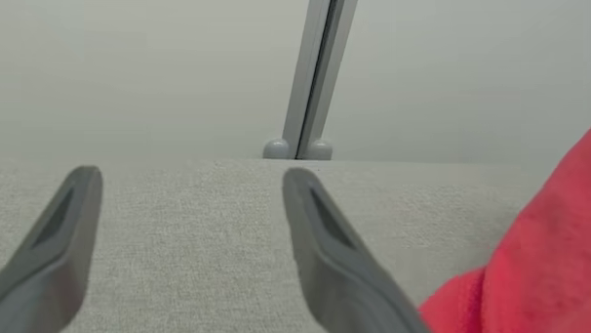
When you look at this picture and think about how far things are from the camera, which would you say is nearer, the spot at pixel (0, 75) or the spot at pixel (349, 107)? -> The spot at pixel (0, 75)
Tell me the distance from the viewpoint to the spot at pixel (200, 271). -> 27.9 cm
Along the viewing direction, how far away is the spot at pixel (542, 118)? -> 86.5 cm
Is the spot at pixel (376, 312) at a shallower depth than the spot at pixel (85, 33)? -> Yes
